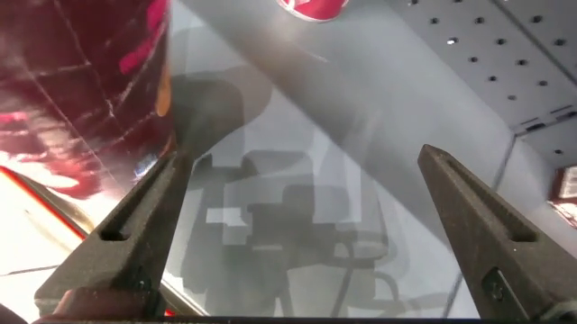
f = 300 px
more distant: point (114,286) or point (165,253): Point (165,253)
measured distance point (196,98) to point (346,158): 11.7 cm
camera depth of point (543,115): 25.4 cm
point (196,98) depth: 19.4 cm
distance camera to point (25,161): 7.9 cm
